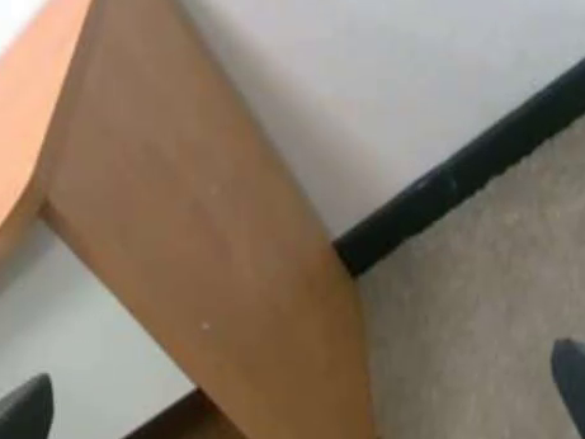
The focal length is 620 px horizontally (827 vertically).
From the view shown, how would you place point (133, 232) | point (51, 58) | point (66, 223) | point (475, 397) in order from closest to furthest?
point (66, 223) → point (133, 232) → point (51, 58) → point (475, 397)

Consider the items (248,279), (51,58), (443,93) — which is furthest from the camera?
(443,93)

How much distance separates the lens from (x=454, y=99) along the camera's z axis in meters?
0.74

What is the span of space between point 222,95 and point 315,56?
0.364ft

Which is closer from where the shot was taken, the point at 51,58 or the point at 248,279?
the point at 51,58

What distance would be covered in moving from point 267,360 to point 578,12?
44.8cm

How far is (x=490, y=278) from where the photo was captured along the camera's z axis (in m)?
0.71

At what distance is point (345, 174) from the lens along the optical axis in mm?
774

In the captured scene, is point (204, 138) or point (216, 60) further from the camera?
point (216, 60)

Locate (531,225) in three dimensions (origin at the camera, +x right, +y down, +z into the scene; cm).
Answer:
(26.8, 0.6, 71.8)

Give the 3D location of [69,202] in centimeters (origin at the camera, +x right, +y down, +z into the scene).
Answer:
(-13.4, -0.8, 37.0)

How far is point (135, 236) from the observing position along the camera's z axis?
420 mm

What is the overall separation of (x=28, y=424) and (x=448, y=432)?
0.59 m

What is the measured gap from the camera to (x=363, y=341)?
0.77 m

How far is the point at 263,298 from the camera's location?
0.57m

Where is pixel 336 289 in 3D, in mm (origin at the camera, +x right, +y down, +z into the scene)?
(54, 66, 766)

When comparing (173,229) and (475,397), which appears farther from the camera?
(475,397)

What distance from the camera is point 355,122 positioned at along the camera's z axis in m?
0.74

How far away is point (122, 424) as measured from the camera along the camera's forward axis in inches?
17.89

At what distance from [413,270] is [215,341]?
0.39 meters

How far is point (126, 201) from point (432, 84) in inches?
16.43

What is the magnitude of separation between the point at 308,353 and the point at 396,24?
0.28 m

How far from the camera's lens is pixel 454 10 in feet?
2.25
